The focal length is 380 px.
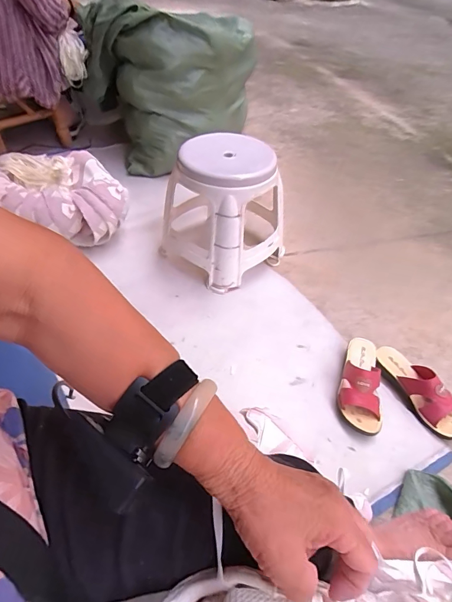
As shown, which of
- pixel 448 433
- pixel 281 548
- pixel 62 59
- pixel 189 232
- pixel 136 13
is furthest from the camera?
pixel 62 59

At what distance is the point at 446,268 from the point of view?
1.154 metres

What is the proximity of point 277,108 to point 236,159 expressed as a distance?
1308 mm

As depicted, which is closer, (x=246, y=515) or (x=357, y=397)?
(x=246, y=515)

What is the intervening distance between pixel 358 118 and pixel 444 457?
70.78 inches

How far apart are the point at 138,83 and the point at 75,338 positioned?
3.873 feet

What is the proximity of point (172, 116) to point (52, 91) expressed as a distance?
432 millimetres

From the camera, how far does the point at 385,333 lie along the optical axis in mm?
960

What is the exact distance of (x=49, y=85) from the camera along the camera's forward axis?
131.6 centimetres

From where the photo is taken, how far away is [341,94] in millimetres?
2227

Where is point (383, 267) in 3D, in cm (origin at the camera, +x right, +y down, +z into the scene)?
(46.3, -10.0, 112.6)

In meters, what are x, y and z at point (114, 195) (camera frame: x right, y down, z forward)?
(-0.306, -0.290, 1.052)

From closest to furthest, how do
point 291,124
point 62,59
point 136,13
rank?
point 136,13, point 62,59, point 291,124

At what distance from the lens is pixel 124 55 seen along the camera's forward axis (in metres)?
1.213

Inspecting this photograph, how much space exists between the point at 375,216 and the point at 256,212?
0.473m

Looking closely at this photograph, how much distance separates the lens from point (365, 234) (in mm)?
1275

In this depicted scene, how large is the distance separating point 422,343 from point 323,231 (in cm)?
48.8

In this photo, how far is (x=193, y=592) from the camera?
11.42 inches

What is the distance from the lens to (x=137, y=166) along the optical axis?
1.397 m

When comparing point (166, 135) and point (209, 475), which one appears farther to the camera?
point (166, 135)

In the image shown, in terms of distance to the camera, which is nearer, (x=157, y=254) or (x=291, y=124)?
(x=157, y=254)

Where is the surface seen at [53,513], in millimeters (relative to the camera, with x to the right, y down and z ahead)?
(-133, 165, 295)

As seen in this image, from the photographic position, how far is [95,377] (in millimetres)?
251
